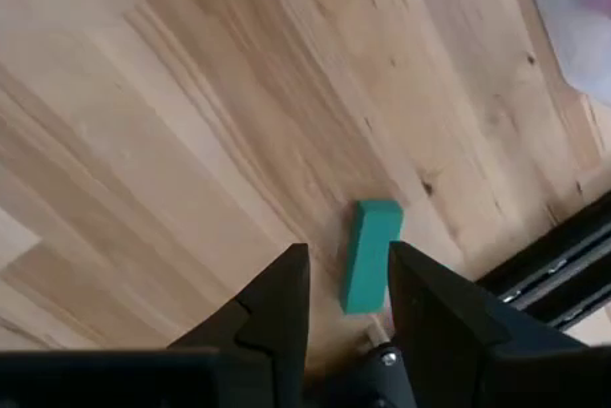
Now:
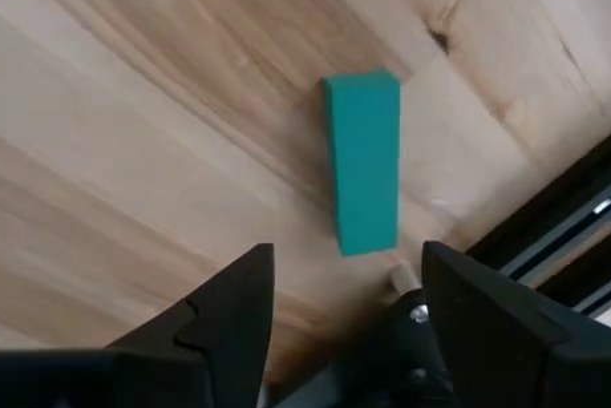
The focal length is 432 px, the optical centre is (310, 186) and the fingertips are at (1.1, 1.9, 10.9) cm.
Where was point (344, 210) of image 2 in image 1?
[355, 284]
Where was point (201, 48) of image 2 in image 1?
[290, 174]
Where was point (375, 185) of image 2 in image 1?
[377, 270]
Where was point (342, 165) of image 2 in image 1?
[361, 256]
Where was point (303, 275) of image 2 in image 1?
[312, 325]
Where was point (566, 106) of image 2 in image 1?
[492, 235]
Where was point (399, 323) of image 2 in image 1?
[370, 366]
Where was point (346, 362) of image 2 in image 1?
[326, 395]
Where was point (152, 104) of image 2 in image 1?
[250, 202]
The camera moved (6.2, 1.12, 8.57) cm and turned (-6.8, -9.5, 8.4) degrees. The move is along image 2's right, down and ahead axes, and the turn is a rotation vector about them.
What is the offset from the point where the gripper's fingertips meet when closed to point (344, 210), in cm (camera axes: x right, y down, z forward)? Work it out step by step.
Same point in image 1: (355, 284)
Lens distortion: small
With the camera's turn undone = (355, 284) rotated by (6.8, 9.5, -8.4) degrees = (438, 221)
Shift in x = 438 − 344 = 94 px
Pixels from centre = 438 − 310 = 128 px
Depth = (focal length × move right − pixels from centre × move ahead) / shift = (432 × 6.2 − 128 × 8.57) / 94 = (2678.4 − 1096.96) / 94 = 1581.44 / 94 = 16.8 cm
Right of the camera = (x − centre x) × depth / focal length = (344 − 310) × 16.8 / 432 = 1.3 cm
Down from the camera = (y − centre y) × depth / focal length = (210 − 186) × 16.8 / 432 = 0.9 cm
From the fingertips = (right, down, depth) − fingertips = (1.3, 0.9, 16.8) − (1.1, 1.9, 10.9) = (0.2, -1.0, 5.9) cm
Would the fingertips close on that exact spot? no
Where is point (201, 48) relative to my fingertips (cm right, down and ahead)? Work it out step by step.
Same point in image 1: (290, 174)
Lens distortion: small
With the camera's turn undone = (290, 174) rotated by (6.8, 9.5, -8.4) degrees = (356, 120)
Shift in x = 356 − 201 = 155 px
Pixels from centre = 356 − 310 = 46 px
Depth = (focal length × move right − pixels from centre × move ahead) / shift = (432 × 6.2 − 46 × 8.57) / 155 = (2678.4 − 394.22) / 155 = 2284.18 / 155 = 14.7 cm
Right of the camera = (x − centre x) × depth / focal length = (201 − 310) × 14.7 / 432 = -3.7 cm
Down from the camera = (y − centre y) × depth / focal length = (48 − 186) × 14.7 / 432 = -4.7 cm
From the fingertips = (right, down, depth) − fingertips = (-3.7, -4.7, 14.7) − (1.1, 1.9, 10.9) = (-4.8, -6.6, 3.8) cm
Would the fingertips close on that exact spot? no
